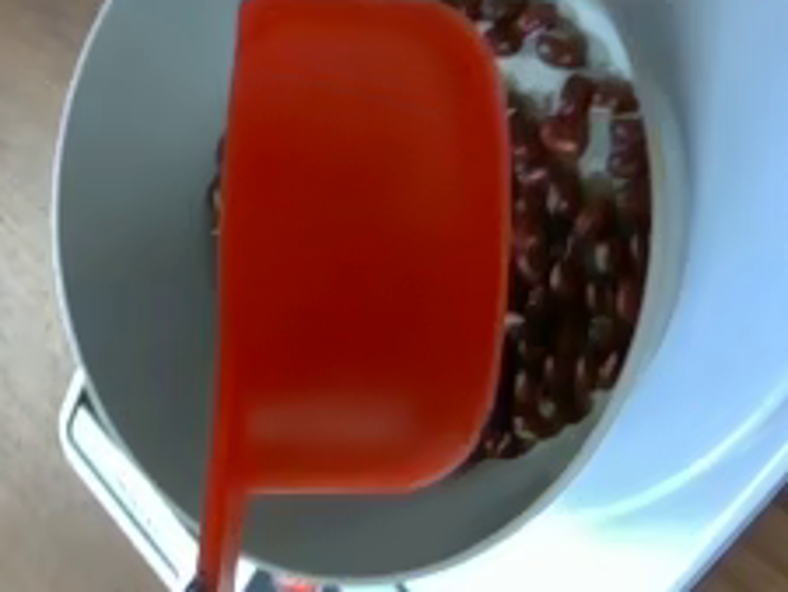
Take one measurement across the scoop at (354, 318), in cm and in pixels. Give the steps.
Physical size ≈ 2.6 cm
Opposite edges: (217, 309), (504, 328)
Size in pixels = √((504 − 217)² + (328 − 309)²) = 288 px
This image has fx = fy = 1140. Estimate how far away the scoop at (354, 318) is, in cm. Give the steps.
Distance from the camera = focal length × physical size / size in pixels = 1140 × 2.6 / 288 = 10.3 cm
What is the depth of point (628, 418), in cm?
19.8
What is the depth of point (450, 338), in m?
0.100
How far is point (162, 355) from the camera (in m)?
0.226
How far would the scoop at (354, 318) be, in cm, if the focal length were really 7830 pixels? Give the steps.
Distance from the camera = focal length × physical size / size in pixels = 7830 × 2.6 / 288 = 70.7 cm
